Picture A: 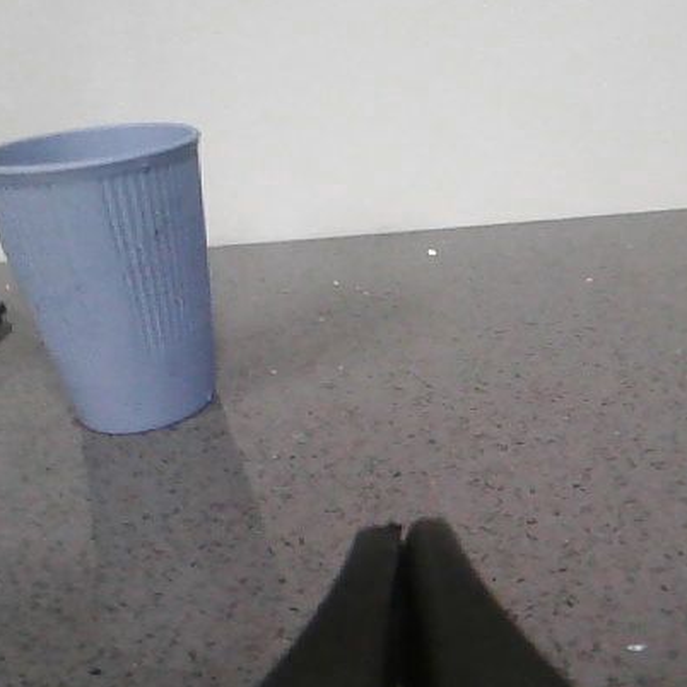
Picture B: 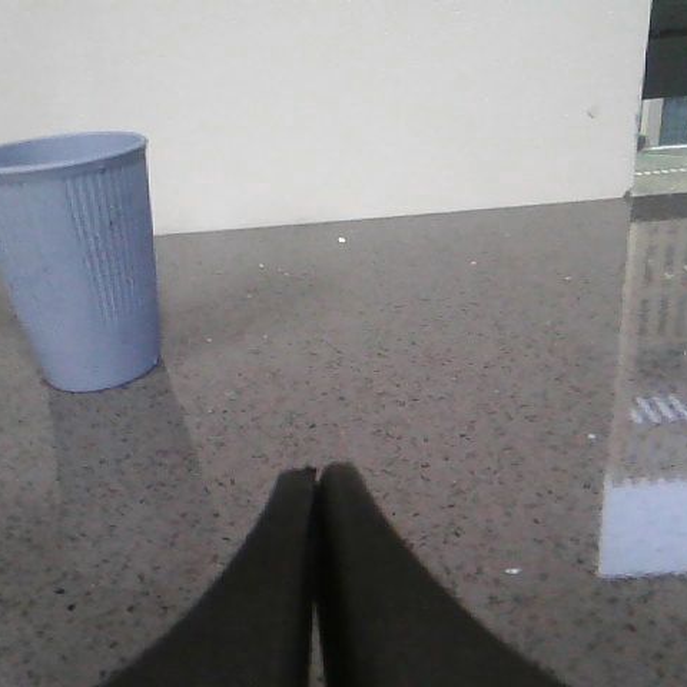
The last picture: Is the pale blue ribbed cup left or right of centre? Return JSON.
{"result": "left"}

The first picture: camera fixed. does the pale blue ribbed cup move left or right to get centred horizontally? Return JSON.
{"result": "right"}

